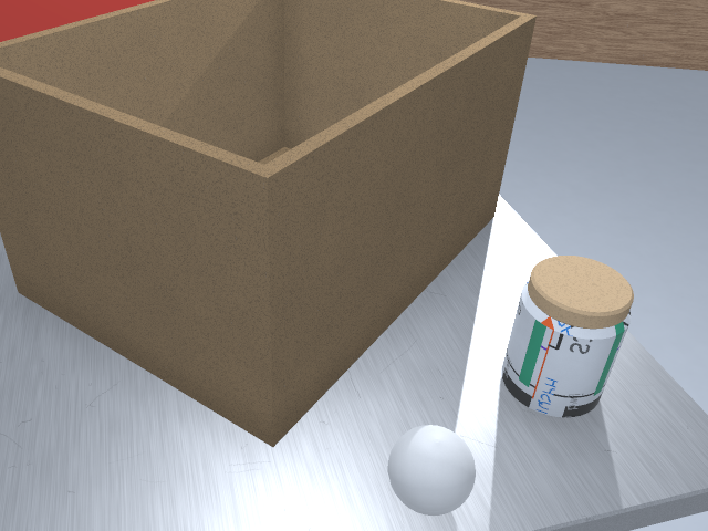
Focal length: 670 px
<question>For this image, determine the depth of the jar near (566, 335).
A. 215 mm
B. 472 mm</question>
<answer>B</answer>
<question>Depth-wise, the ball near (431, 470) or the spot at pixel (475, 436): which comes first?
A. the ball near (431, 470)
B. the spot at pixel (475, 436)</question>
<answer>A</answer>
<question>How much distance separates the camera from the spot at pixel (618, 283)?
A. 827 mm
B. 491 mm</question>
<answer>B</answer>
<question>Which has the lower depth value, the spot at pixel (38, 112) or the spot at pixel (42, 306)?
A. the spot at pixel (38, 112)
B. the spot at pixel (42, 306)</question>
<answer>A</answer>
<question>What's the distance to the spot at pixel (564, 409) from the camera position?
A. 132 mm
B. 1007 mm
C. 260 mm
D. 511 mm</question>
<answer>D</answer>
